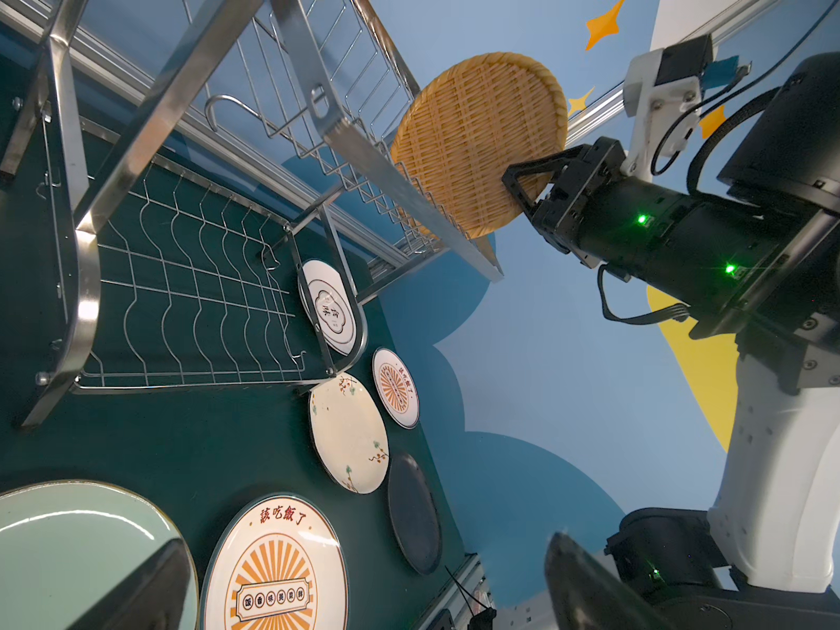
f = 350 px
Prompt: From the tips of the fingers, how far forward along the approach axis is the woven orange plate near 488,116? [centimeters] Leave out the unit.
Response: 34

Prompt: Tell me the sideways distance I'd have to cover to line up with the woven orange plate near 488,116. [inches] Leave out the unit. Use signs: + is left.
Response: -5

